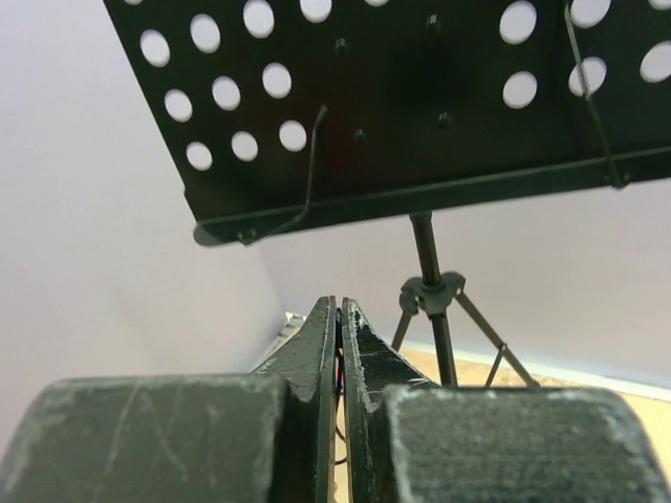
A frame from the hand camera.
The picture puts the point at (612, 341) at a depth of 60.2 cm.
Checking the point at (264, 250) against the point at (609, 267), the one with less depth is the point at (609, 267).
The z-distance from the camera to the point at (26, 112) is 51.7 cm.
The 3D distance between the point at (264, 250) and the point at (26, 112) comes to 46.8 cm.
As for the point at (11, 186) and the point at (166, 255), the farther away is the point at (166, 255).
